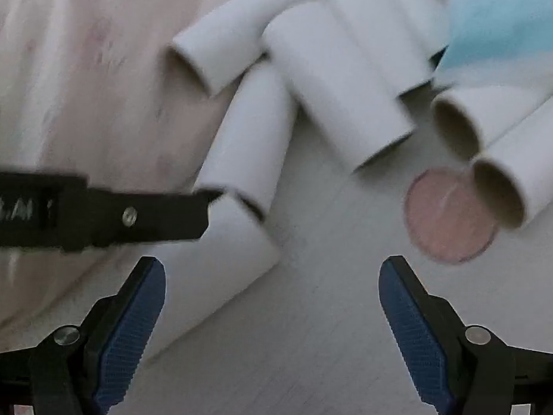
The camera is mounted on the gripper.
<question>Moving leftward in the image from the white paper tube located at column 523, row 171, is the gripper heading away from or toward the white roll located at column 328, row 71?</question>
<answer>toward</answer>
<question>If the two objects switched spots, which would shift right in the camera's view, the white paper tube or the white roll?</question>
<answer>the white roll</answer>
